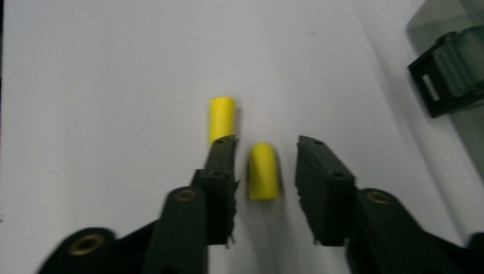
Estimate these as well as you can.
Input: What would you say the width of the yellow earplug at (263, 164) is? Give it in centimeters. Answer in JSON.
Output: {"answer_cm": 1.2}
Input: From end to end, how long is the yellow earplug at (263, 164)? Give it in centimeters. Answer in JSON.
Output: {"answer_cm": 2.4}
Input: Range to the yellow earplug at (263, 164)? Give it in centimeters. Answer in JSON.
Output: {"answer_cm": 10.5}
